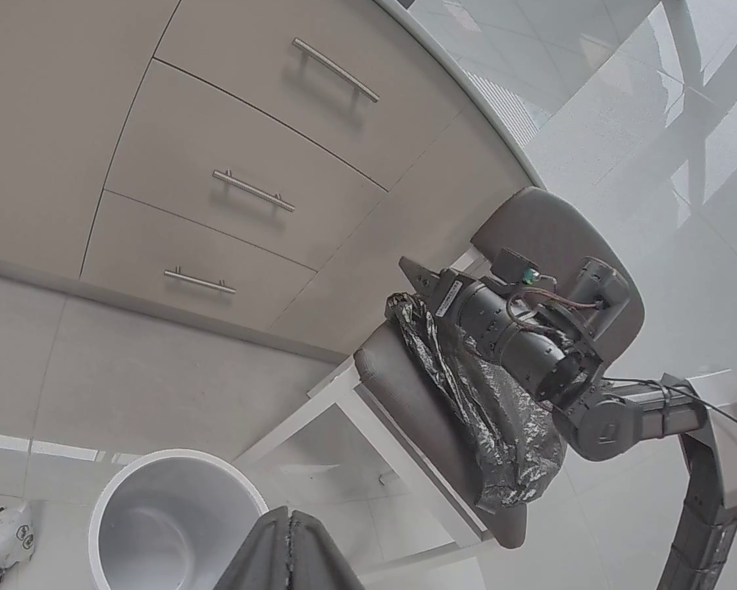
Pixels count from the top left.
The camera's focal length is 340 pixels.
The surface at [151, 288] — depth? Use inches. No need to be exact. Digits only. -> 24
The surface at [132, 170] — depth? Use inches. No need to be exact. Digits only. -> 17
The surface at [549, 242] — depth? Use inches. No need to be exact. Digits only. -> 26
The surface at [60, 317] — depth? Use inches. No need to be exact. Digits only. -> 21
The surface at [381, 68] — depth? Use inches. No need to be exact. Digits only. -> 19
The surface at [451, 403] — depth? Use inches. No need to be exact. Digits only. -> 17
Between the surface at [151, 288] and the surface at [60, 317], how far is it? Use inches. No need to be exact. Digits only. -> 9
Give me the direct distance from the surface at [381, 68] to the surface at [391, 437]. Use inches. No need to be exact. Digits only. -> 21
